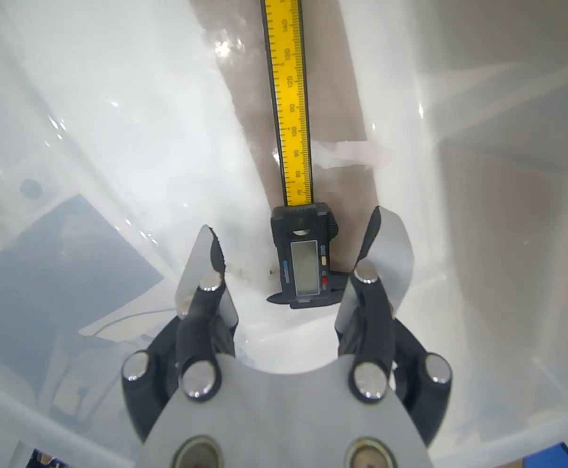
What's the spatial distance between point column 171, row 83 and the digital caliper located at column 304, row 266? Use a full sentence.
The vector from point column 171, row 83 to the digital caliper located at column 304, row 266 has a length of 10.7 centimetres.
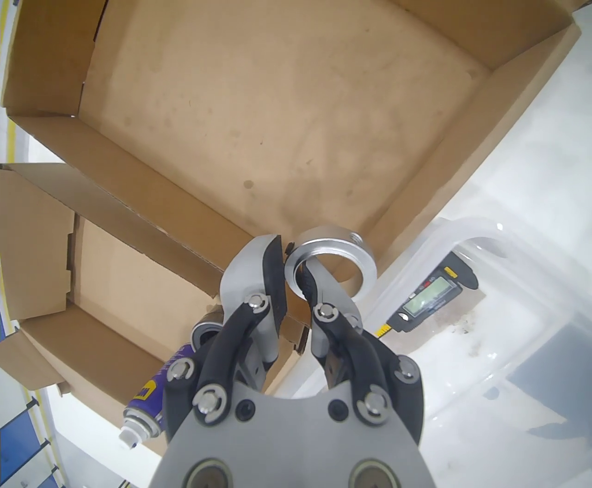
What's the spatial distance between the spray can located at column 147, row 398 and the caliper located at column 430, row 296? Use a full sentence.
The vector from the spray can located at column 147, row 398 to the caliper located at column 430, row 296 has a length of 27.6 centimetres.
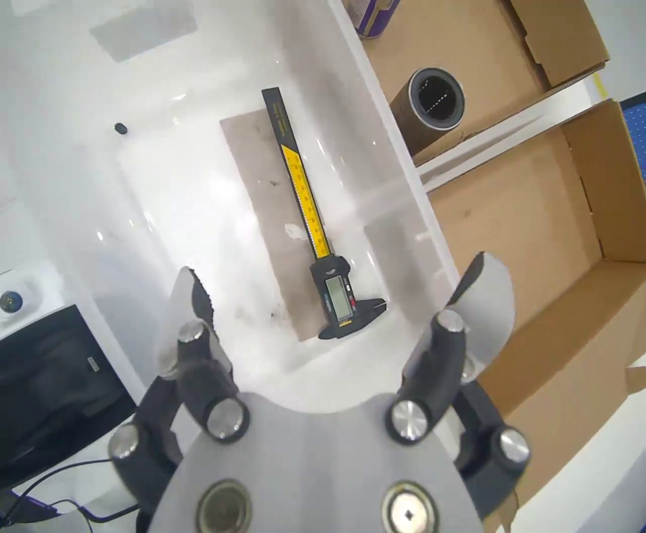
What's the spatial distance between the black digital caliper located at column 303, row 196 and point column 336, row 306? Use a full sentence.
The vector from the black digital caliper located at column 303, row 196 to point column 336, row 306 has a length of 10.3 centimetres.
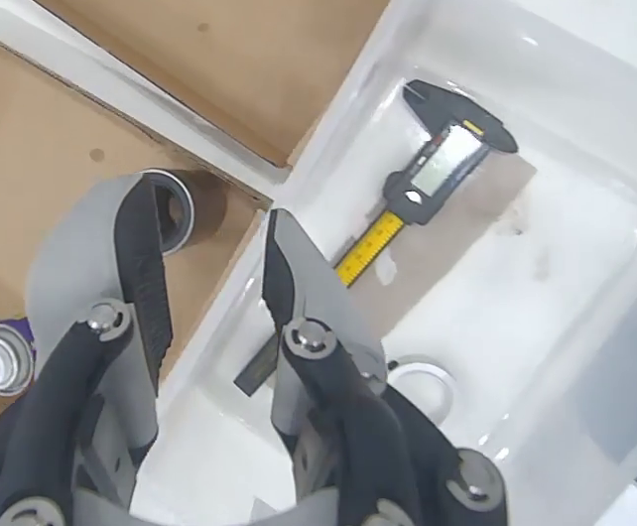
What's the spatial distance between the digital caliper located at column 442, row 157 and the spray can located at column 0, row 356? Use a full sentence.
The vector from the digital caliper located at column 442, row 157 to the spray can located at column 0, row 356 has a length of 27.8 centimetres.
